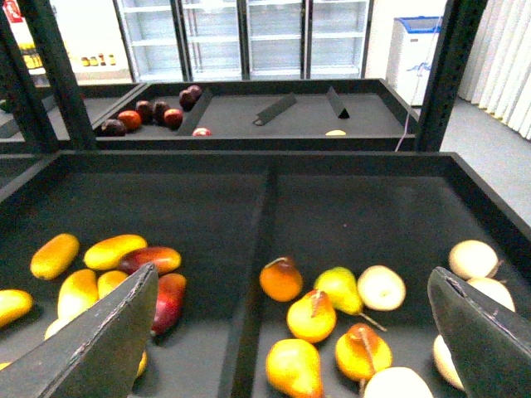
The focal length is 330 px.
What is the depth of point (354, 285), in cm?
57.5
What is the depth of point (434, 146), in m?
0.97
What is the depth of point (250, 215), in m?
0.82
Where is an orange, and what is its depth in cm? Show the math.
Position in the image: (280, 278)
Endpoints: (271, 263), (291, 299)
Size in pixels = sqrt((291 - 271)^2 + (299 - 263)^2) = 41 px
Real size: about 7.3 cm
Distance from the camera = focal length * real size / size in pixels = 330 * 7.3 / 41 = 58.8 cm
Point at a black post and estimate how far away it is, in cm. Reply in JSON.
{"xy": [461, 18], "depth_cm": 75.3}
